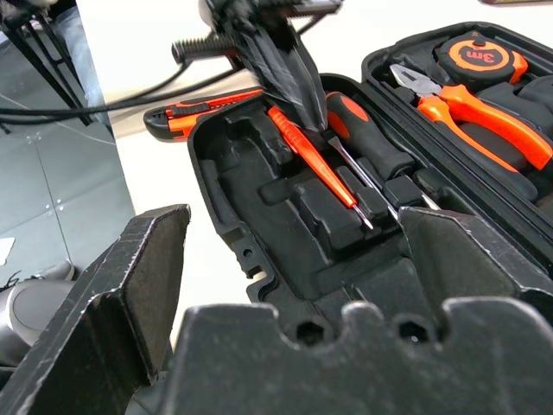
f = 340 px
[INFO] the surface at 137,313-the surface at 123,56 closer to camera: the surface at 137,313
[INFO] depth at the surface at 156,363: 6.8cm
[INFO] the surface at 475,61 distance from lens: 26.2cm
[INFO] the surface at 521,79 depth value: 26.2cm
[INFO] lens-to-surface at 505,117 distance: 22.5cm
